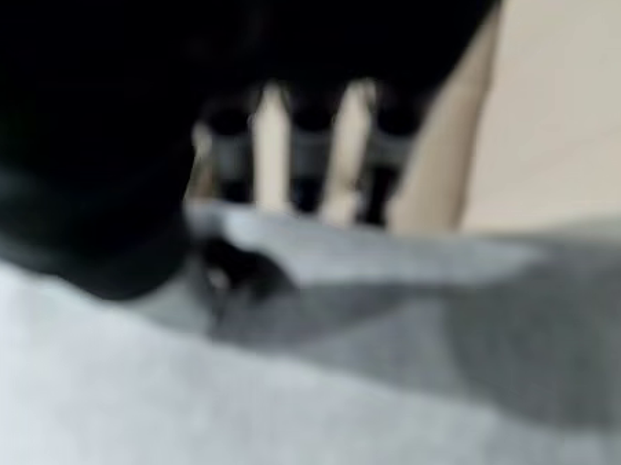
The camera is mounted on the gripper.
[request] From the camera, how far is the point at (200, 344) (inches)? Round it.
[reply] Approximately 4 in.
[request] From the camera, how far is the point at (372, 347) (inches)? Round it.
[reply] Approximately 4 in.
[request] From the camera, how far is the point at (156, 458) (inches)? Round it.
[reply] Approximately 4 in.
